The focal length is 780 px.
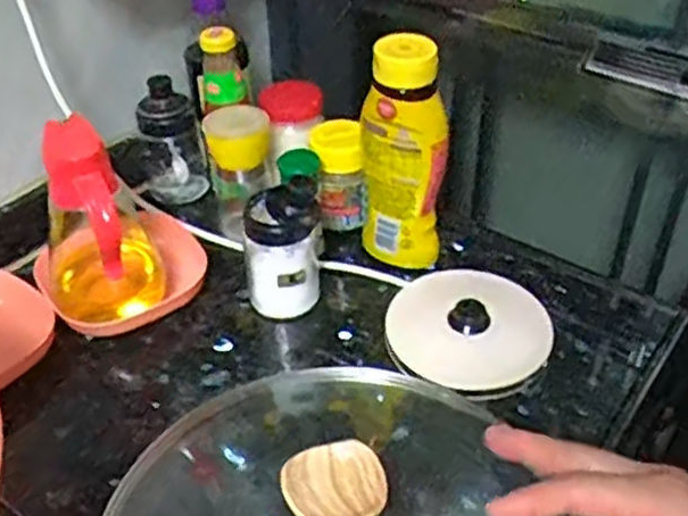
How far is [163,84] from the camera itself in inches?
31.19

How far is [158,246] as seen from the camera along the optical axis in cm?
76.6

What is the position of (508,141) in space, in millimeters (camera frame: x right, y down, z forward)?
(213, -150, 1004)

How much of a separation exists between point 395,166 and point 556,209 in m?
0.446

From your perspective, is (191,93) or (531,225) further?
(531,225)

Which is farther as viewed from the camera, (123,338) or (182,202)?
(182,202)

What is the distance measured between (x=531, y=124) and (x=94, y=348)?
0.567m

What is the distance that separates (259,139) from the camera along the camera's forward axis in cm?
72.6

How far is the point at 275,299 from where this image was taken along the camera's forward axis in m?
0.691

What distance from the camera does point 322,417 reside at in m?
0.661

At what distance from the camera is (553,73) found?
83.4cm

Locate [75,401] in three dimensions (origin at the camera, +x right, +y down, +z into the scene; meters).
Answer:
(-0.220, 0.118, 0.648)

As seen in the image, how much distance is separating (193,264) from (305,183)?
160mm

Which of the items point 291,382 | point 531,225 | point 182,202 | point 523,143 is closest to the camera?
point 291,382

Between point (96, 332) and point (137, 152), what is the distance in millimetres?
221

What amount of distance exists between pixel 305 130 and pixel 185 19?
16.5cm

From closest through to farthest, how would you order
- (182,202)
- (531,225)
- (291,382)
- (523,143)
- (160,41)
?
(291,382) → (160,41) → (182,202) → (523,143) → (531,225)

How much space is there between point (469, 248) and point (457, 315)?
134 millimetres

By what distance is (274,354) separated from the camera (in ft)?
2.264

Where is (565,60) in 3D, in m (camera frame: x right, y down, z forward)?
(0.227, -0.202, 0.794)

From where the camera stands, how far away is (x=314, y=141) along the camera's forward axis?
30.00 inches

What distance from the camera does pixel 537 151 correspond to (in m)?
0.972

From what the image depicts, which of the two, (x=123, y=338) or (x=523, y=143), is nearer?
(x=123, y=338)
